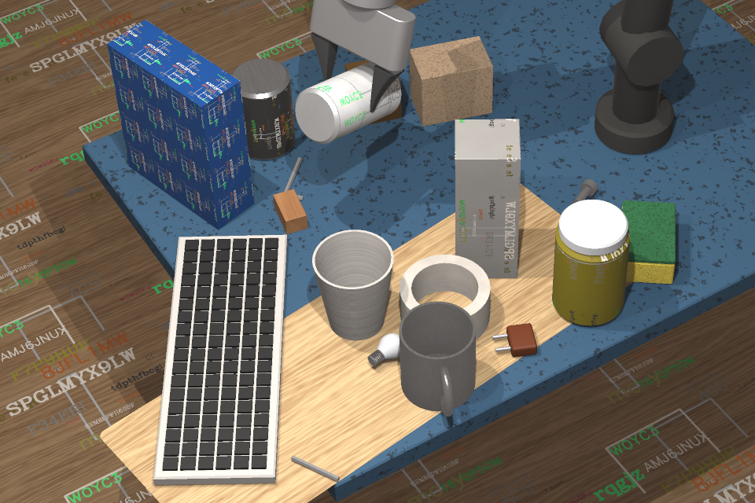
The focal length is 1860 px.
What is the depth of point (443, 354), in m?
2.093
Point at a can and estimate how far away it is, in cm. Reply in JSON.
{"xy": [267, 108], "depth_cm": 226.0}
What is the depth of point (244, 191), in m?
2.245
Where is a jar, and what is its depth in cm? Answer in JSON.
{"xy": [591, 262], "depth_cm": 203.7}
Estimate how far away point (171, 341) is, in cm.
210.7
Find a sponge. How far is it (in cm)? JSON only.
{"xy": [650, 241], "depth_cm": 215.3}
